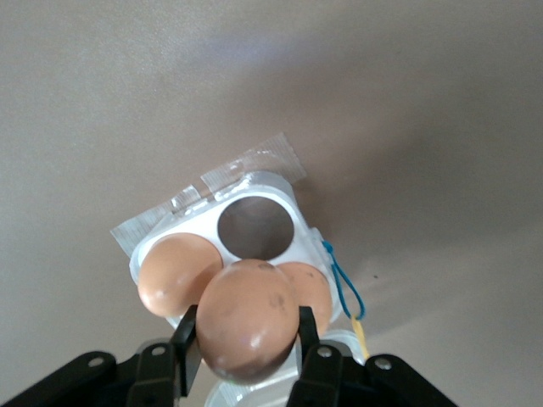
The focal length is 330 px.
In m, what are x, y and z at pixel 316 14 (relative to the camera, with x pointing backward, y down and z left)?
(-0.167, -0.097, -0.022)

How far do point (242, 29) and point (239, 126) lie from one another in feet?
0.166

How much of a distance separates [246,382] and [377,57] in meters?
0.168

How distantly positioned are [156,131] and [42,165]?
77 millimetres

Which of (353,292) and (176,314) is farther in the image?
(353,292)

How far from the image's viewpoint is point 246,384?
12.5 cm

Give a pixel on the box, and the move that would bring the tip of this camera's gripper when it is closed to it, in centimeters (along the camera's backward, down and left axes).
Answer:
(247, 230), offset (-4.4, -4.4, 0.6)

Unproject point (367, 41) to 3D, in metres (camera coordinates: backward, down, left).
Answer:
(-0.171, -0.086, -0.049)

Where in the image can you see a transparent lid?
[213,181]

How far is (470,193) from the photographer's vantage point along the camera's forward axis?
0.661 ft

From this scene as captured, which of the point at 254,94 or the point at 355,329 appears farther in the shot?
the point at 355,329

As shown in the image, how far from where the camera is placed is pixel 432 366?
0.256 meters

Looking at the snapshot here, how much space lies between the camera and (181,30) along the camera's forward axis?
0.172m

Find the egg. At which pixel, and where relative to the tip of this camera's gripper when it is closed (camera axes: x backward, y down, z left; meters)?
(247,318), offset (0.038, -0.016, -0.001)

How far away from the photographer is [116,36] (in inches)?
6.82

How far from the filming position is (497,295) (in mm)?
229

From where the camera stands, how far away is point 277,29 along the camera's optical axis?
0.558 ft

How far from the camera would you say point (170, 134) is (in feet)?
0.633

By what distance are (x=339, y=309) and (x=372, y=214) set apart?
62mm
